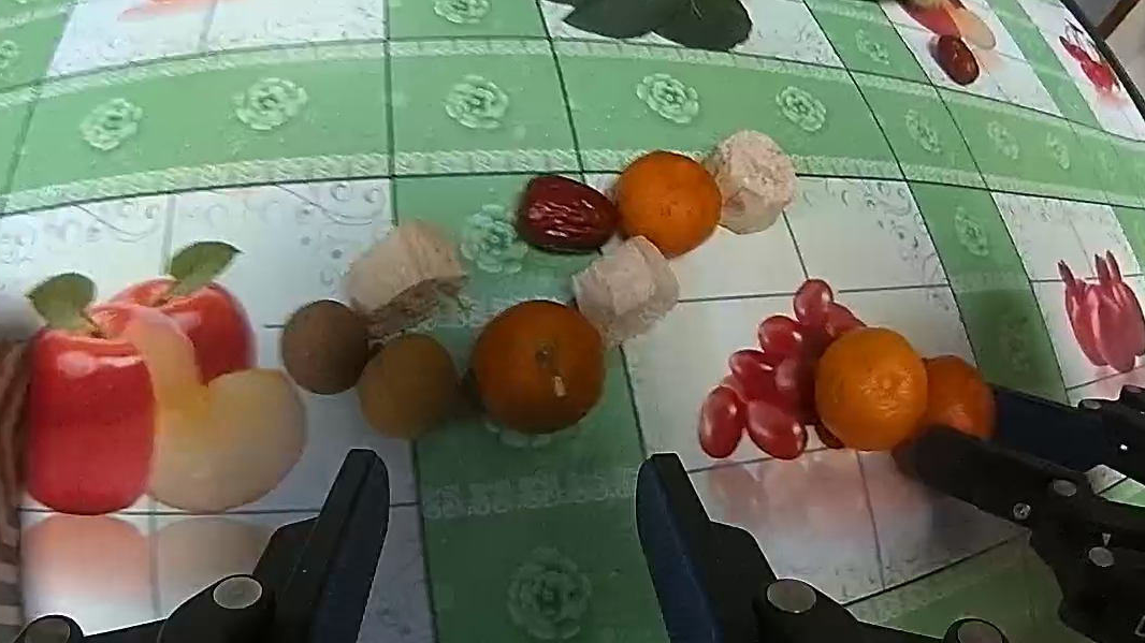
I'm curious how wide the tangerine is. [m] Something like 0.031 m.
